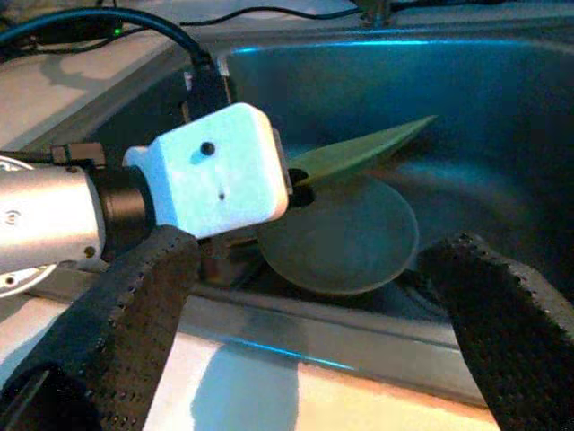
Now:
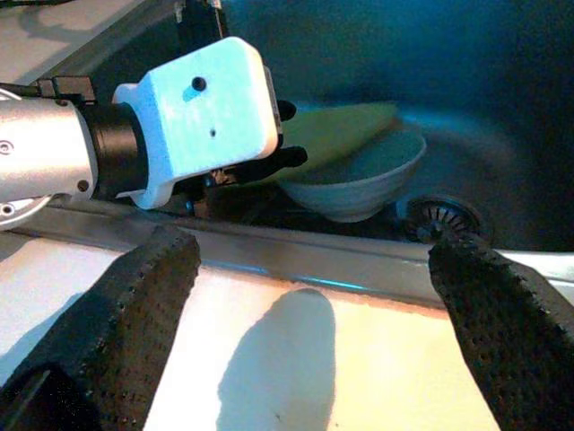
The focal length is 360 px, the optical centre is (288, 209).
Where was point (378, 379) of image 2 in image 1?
out of view
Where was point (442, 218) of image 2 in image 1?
hidden
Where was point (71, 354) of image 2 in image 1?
on the gripper
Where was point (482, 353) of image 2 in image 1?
on the gripper
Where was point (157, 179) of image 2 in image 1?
hidden
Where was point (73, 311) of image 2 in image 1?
on the gripper
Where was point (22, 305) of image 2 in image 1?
hidden
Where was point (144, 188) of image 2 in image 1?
hidden
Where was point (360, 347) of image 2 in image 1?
out of view
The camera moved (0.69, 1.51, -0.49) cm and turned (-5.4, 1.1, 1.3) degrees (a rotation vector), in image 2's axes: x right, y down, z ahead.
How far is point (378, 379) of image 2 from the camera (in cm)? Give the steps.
Match in image 1: out of view, so can't triangulate
Estimated depth ≈ 12.9 cm
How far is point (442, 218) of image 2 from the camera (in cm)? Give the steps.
Match in image 1: hidden, so can't triangulate
Estimated depth ≈ 40.2 cm
